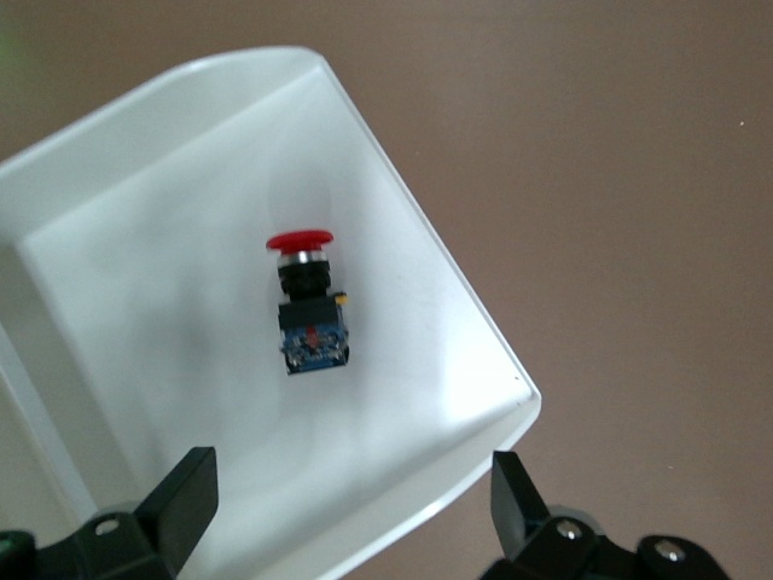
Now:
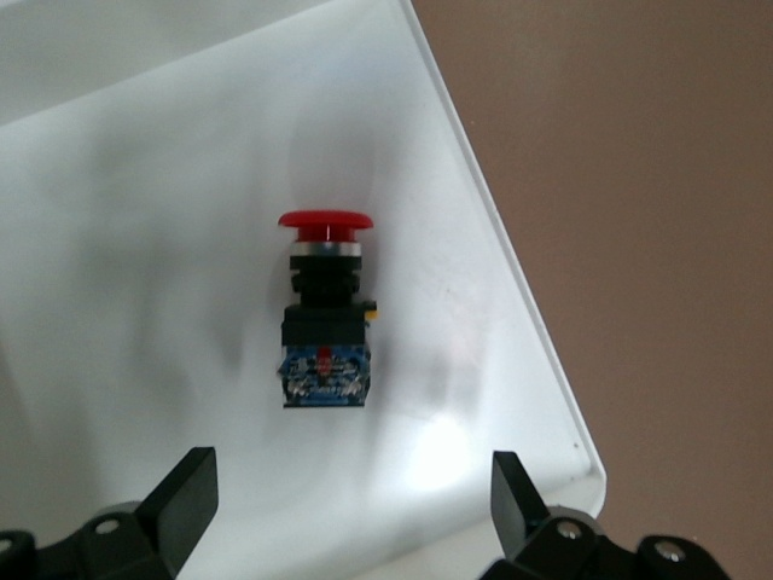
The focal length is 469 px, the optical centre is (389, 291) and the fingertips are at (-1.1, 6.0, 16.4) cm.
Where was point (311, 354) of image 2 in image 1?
[301, 333]
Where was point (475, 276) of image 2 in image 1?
[418, 265]
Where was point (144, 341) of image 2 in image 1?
[183, 353]
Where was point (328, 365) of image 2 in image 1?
[315, 339]
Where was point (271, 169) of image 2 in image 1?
[257, 213]
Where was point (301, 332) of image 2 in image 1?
[292, 319]
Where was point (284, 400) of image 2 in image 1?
[288, 370]
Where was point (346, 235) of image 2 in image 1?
[314, 246]
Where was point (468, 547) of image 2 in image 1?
[441, 474]
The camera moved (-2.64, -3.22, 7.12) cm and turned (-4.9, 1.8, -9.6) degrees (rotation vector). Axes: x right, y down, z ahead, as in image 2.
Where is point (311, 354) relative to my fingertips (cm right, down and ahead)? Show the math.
Same point in image 1: (301, 333)
Lens distortion: small
With the camera's turn undone = (301, 333) rotated by (4.9, -1.8, 9.6) degrees = (284, 277)
Parallax in y = 277 − 354 = -77 px
Pixels from centre = 277 − 291 = -14 px
Depth = (focal length × move down − pixels from centre × move ahead) ÷ parallax = (469 × (-3.22) − (-14) × 7.12) ÷ (-77) = (-1510.18 − (-99.68)) ÷ (-77) = -1410.5 ÷ (-77) = 18.3 cm
Right of the camera = (x − centre x) × depth ÷ focal length = (311 − 389) × 18.3 ÷ 469 = -3.0 cm
Down from the camera = (y − centre y) × depth ÷ focal length = (354 − 291) × 18.3 ÷ 469 = 2.5 cm
Offset = (right, down, depth) − fingertips = (-3.0, 2.5, 18.3) − (-1.1, 6.0, 16.4) = (-1.9, -3.5, 1.9) cm
If I closed now, would that point be between the fingertips? no
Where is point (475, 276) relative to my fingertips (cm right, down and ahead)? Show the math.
Same point in image 1: (418, 265)
Lens distortion: small
With the camera's turn undone = (418, 265) rotated by (4.9, -1.8, 9.6) degrees = (411, 229)
Parallax in x = 411 − 475 = -64 px
Pixels from centre = 411 − 389 = 22 px
Depth = (focal length × move right − pixels from centre × move ahead) ÷ parallax = (469 × (-2.64) − 22 × 7.12) ÷ (-64) = (-1238.16 − 156.64) ÷ (-64) = -1394.8 ÷ (-64) = 21.8 cm
Right of the camera = (x − centre x) × depth ÷ focal length = (475 − 389) × 21.8 ÷ 469 = 4.0 cm
Down from the camera = (y − centre y) × depth ÷ focal length = (276 − 291) × 21.8 ÷ 469 = -0.7 cm
Offset = (right, down, depth) − fingertips = (4.0, -0.7, 21.8) − (-1.1, 6.0, 16.4) = (5.1, -6.7, 5.4) cm
If I closed now, would that point be between the fingertips? no
